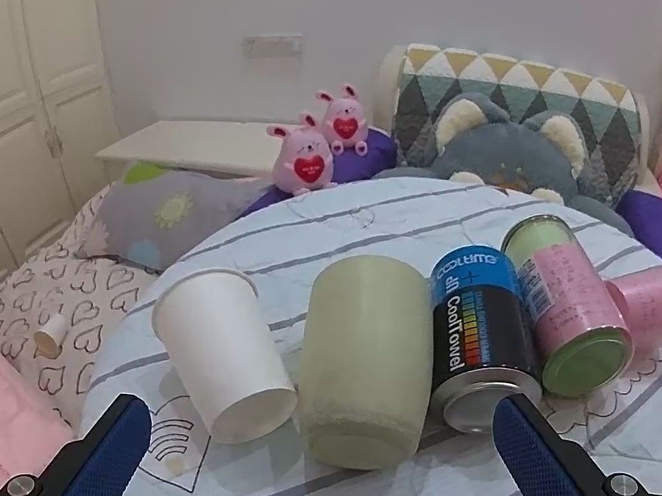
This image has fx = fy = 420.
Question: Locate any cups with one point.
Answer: (225, 354)

